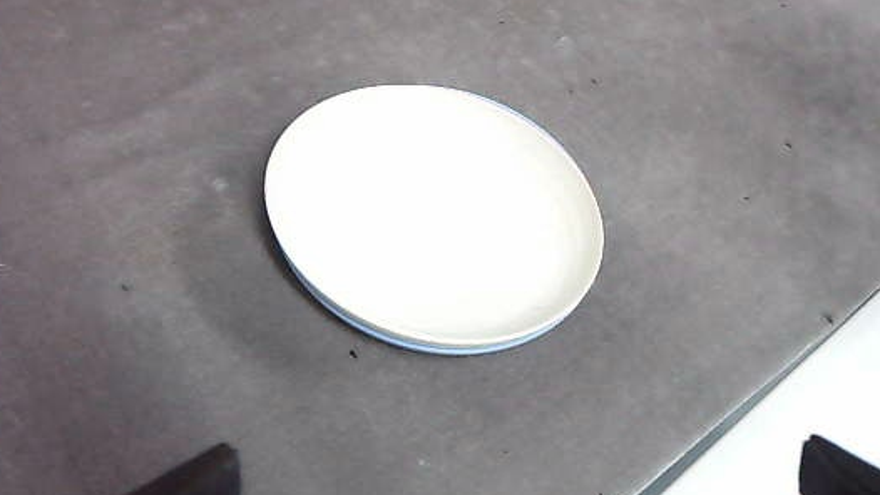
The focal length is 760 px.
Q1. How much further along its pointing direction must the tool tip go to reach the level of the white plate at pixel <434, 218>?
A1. Approximately 35.4 cm

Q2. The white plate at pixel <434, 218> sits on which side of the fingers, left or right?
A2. Left

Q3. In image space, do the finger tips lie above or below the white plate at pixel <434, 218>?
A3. Below

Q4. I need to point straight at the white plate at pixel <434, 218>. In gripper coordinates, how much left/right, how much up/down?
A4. 5.7 cm to the left, 6.0 cm down

